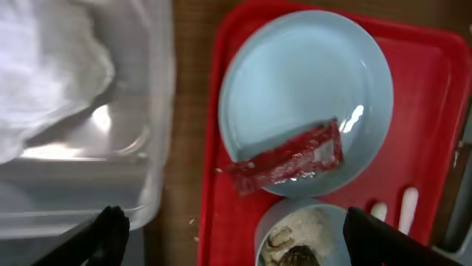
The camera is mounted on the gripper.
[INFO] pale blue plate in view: Yep.
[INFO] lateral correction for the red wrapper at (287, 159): 50 millimeters to the right.
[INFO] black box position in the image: No black box visible.
